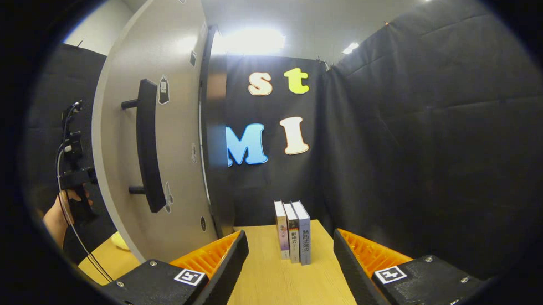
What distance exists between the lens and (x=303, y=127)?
134.9 centimetres

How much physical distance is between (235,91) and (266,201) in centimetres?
98.4

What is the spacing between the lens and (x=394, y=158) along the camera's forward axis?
2.480 feet

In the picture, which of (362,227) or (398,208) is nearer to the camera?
(398,208)

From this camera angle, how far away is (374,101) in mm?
873

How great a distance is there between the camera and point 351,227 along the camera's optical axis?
3.434 feet

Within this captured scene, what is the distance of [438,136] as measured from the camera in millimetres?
474

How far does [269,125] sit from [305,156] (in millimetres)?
381

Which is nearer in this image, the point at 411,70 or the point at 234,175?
the point at 411,70

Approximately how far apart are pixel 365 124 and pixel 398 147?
0.327 metres

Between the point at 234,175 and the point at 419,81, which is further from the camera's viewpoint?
the point at 234,175

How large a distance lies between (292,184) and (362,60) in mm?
1114

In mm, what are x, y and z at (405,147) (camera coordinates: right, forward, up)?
(629, 670, 28)

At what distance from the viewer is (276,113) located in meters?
1.346

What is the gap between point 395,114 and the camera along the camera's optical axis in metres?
0.715

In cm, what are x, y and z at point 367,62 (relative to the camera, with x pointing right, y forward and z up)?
(58.1, 87.0, 64.6)

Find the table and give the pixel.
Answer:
(277, 299)

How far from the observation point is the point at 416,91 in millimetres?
548
